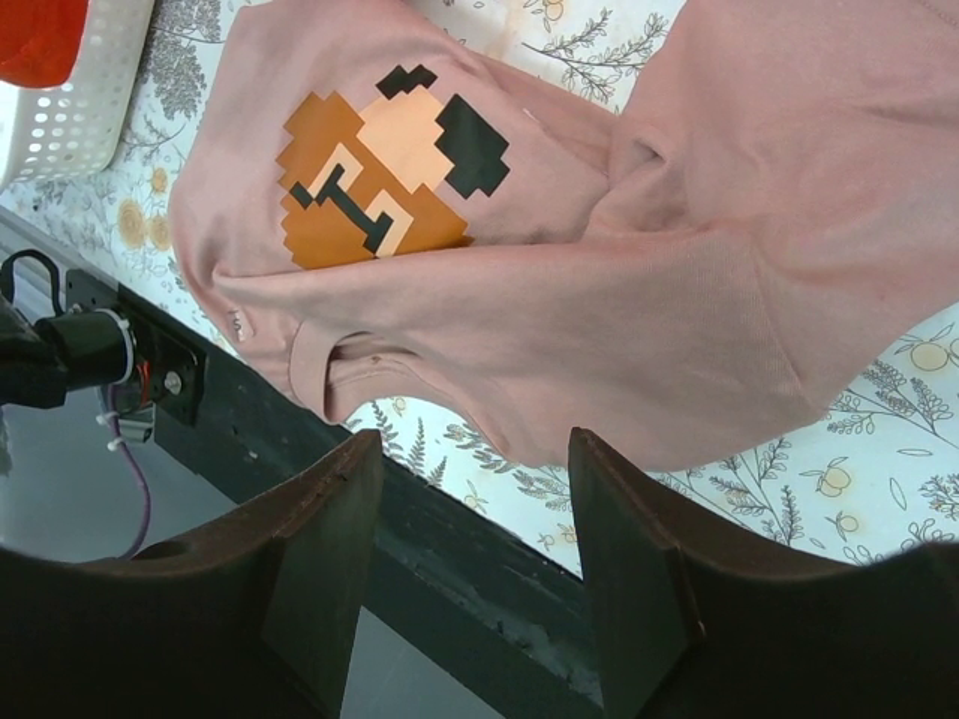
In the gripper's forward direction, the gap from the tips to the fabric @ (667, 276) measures 6.3 centimeters.
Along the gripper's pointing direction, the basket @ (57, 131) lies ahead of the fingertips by 30.1 centimeters.
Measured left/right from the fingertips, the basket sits 29.2 centimeters left.
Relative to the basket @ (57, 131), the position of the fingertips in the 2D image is lower.
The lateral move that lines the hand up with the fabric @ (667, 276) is 6.2 centimeters right.
